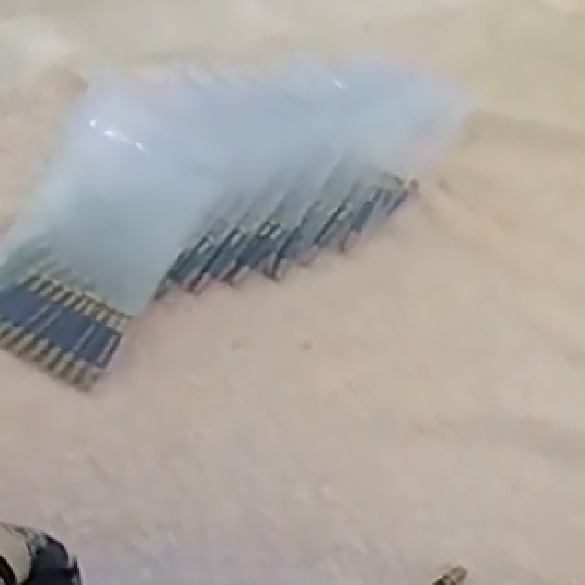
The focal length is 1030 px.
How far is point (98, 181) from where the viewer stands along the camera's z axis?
1.623 ft

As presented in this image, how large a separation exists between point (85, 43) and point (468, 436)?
1.196 ft

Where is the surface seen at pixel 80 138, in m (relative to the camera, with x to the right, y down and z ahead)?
(-0.104, -0.075, 0.506)

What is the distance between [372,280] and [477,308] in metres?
0.053

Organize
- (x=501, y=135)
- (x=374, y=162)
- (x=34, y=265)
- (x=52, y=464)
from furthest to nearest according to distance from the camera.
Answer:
(x=501, y=135)
(x=374, y=162)
(x=34, y=265)
(x=52, y=464)

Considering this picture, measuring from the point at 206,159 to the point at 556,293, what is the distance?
189 mm

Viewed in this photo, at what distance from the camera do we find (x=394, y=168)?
1.832 ft

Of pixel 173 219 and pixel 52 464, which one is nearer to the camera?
pixel 52 464

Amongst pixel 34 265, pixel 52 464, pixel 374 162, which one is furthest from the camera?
pixel 374 162

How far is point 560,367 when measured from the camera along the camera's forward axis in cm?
48.9

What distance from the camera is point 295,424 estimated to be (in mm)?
456

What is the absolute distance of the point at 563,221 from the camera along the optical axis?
1.853 ft

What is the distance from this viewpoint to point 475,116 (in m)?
0.606

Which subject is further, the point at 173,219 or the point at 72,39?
the point at 72,39

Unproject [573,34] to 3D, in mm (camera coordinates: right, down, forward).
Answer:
(188, -173, 703)

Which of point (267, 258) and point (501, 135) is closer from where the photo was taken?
point (267, 258)

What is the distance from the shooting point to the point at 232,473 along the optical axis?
1.425 feet

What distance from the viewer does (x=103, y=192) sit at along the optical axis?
494mm

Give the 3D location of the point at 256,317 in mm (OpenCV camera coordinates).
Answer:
(-17, 12, 499)

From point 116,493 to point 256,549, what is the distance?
62 millimetres

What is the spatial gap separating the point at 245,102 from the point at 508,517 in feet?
0.773

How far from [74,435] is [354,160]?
0.209 meters

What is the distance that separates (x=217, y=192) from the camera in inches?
19.66
